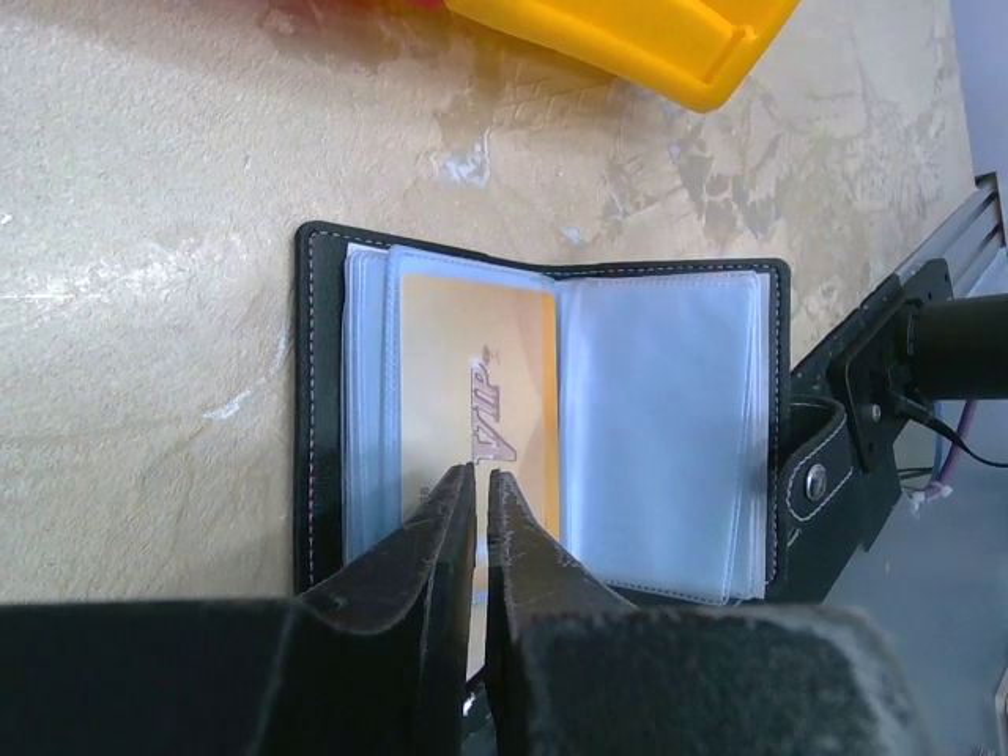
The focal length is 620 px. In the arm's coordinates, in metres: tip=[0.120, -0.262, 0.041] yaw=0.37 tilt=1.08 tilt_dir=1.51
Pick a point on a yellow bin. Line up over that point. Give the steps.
Yellow bin: at (690, 51)
Where the gripper would land: (417, 477)
Error right in the picture ~ 0.075 m
Error up in the picture ~ 0.137 m
Picture right, in the arm's axes = (cos(yaw), sin(yaw)) = (cos(0.37), sin(0.37)) = (0.932, 0.362)
Picture up, in the arm's axes = (-sin(yaw), cos(yaw)) = (-0.362, 0.932)
Move = error right * picture right + error up * picture up = 0.075 * (0.932, 0.362) + 0.137 * (-0.362, 0.932) = (0.020, 0.155) m
Target = tip + move = (0.120, -0.262) + (0.020, 0.155) = (0.140, -0.107) m
Length of the move = sqrt(0.020**2 + 0.155**2) = 0.156 m
Lined up already (within 0.02 m)? 0.156 >= 0.02, so no
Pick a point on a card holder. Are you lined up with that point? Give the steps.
Card holder: at (758, 413)
Where the gripper would land: (417, 477)
Error right in the picture ~ 0.076 m
Error up in the picture ~ 0.019 m
Picture right, in the arm's axes = (cos(yaw), sin(yaw)) = (cos(0.37), sin(0.37)) = (0.932, 0.362)
Picture up, in the arm's axes = (-sin(yaw), cos(yaw)) = (-0.362, 0.932)
Move = error right * picture right + error up * picture up = 0.076 * (0.932, 0.362) + 0.019 * (-0.362, 0.932) = (0.064, 0.045) m
Target = tip + move = (0.120, -0.262) + (0.064, 0.045) = (0.184, -0.217) m
Length of the move = sqrt(0.064**2 + 0.045**2) = 0.078 m
Lined up (within 0.02 m)? 0.078 >= 0.02, so no
